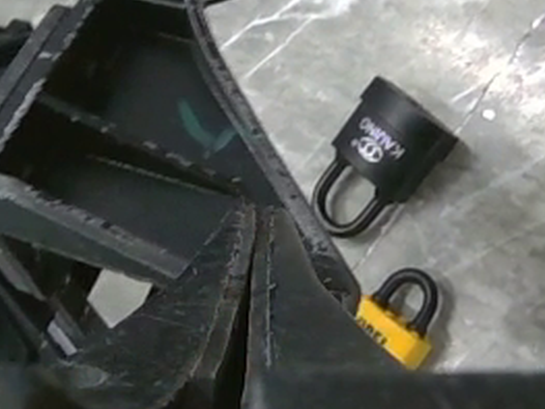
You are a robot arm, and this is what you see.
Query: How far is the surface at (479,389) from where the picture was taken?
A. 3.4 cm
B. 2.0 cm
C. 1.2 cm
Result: A.
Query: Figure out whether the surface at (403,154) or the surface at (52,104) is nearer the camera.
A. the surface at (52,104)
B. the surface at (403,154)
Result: A.
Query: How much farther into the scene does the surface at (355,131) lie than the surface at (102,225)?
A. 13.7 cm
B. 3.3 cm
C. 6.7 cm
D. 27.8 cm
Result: D.
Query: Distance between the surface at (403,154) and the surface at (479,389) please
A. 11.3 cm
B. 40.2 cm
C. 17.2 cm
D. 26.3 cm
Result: B.
